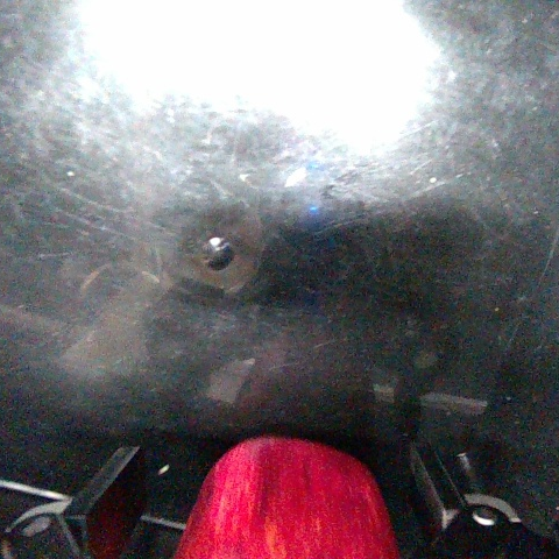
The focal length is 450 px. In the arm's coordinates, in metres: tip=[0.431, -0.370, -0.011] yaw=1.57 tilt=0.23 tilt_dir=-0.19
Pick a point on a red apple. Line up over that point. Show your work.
Red apple: at (282, 507)
Spot straight below the gripper: (280, 455)
Error right in the image ≈ 0.005 m
Error up in the image ≈ 0.015 m, after correcting for the viewing angle (in raw pixels, the point is below the landing spot)
Image right, in the arm's axes = (cos(yaw), sin(yaw)) = (cos(1.57), sin(1.57)) = (0.001, 1.000)
Image up, in the arm's axes = (-sin(yaw), cos(yaw)) = (-1.000, 0.001)
Move = error right × image right + error up × image up = 0.005 × (0.001, 1.000) + 0.015 × (-1.000, 0.001) = (-0.015, 0.005) m
Goal = tip + move = (0.431, -0.370) + (-0.015, 0.005) = (0.416, -0.365) m
Distance to move = √((-0.015)² + 0.005²) = 0.016 m
Already lined up (within 0.02 m)? 0.016 < 0.02, so yes
